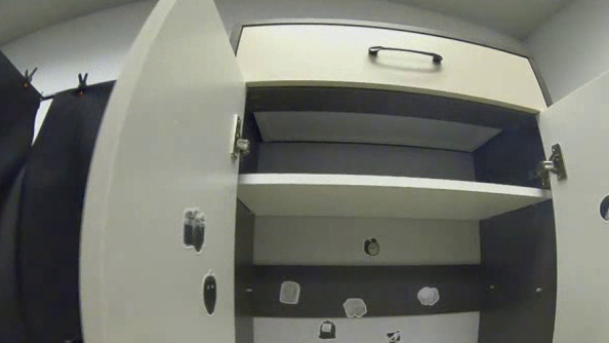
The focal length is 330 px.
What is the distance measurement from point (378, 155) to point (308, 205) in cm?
24.2

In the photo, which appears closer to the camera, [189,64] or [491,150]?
[189,64]

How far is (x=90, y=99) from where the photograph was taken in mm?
1029

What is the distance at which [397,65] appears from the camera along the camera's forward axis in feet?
1.662

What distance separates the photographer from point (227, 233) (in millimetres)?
371

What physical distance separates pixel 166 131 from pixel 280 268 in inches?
18.76

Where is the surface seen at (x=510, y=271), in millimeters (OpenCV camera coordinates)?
(407, 201, 526)

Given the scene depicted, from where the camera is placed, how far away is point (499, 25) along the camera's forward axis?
1425mm

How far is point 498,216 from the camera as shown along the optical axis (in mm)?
598

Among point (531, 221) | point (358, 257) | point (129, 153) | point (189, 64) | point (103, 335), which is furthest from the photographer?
point (358, 257)

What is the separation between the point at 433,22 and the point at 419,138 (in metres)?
1.160

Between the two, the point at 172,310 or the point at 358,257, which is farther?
the point at 358,257

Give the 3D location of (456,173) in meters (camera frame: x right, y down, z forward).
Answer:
(0.351, -0.010, 0.710)

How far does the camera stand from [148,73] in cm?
19.5

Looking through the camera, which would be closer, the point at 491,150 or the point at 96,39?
the point at 491,150

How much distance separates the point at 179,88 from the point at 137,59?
0.201 ft

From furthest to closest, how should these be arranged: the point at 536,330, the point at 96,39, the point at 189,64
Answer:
the point at 96,39 → the point at 536,330 → the point at 189,64

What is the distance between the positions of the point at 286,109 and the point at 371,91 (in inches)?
6.04

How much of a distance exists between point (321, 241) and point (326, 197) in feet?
0.580

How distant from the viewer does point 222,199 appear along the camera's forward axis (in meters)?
0.364

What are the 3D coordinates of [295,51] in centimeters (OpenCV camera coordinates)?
(-1.6, -22.8, 51.5)

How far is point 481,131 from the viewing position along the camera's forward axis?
0.610 metres

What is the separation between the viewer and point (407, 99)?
52.2cm
